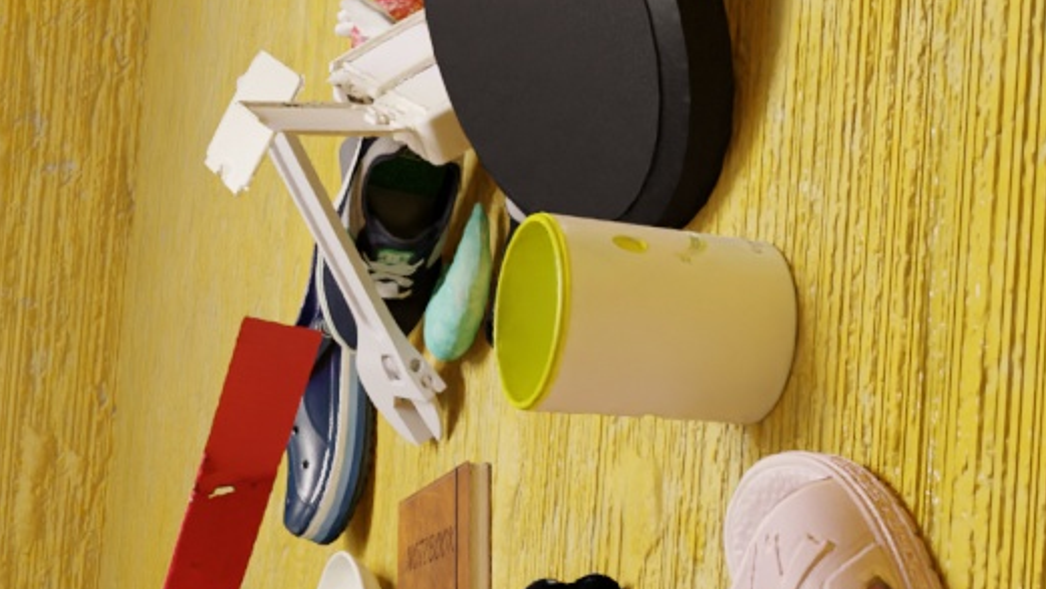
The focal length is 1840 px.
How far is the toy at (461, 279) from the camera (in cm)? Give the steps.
Edges: (490, 214), (434, 360)
True size across the view ~ 9.9 cm
Apparent size = sqrt((490 - 434)**2 + (360 - 214)**2) = 156 px
Distance from the camera = focal length * true size / apparent size = 1840 * 9.9 / 156 = 116.8 cm
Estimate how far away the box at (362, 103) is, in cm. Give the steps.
Edges: (204, 160), (458, 125)
True size across the view ~ 14.8 cm
Apparent size = sqrt((458 - 204)**2 + (160 - 125)**2) = 256 px
Distance from the camera = focal length * true size / apparent size = 1840 * 14.8 / 256 = 106.4 cm
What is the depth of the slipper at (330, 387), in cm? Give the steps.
Edges: (317, 259), (292, 536)
True size across the view ~ 21.4 cm
Apparent size = sqrt((317 - 292)**2 + (536 - 259)**2) = 278 px
Distance from the camera = focal length * true size / apparent size = 1840 * 21.4 / 278 = 141.6 cm
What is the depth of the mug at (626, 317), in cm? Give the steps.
Edges: (493, 307), (796, 336)
True size across the view ~ 12.9 cm
Apparent size = sqrt((796 - 493)**2 + (336 - 307)**2) = 304 px
Distance from the camera = focal length * true size / apparent size = 1840 * 12.9 / 304 = 78.1 cm
